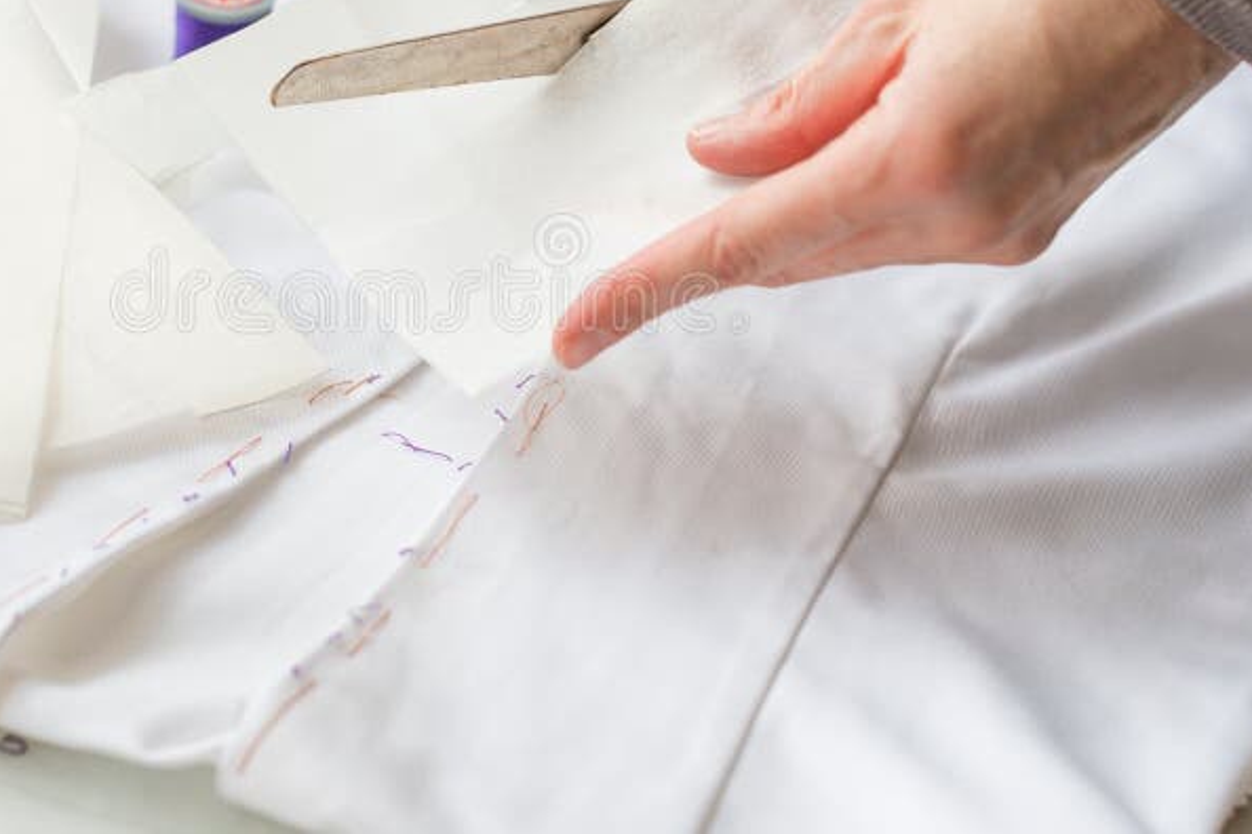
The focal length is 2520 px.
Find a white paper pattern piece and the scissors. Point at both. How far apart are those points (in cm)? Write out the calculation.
White paper pattern piece: at (616, 93), depth ~ 65.6 cm
Scissors: at (450, 55), depth ~ 64.7 cm
Offset in the image plane ~ 4.4 cm
Depth offset = 65.6 - 64.7 = 0.9 cm
Straight-line distance = sqrt(offset in the image plane**2 + depth offset**2) = sqrt(4.4**2 + 0.9**2) = 4.5 cm
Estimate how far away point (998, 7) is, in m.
0.573
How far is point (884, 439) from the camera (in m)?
0.638
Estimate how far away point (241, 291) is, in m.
0.657
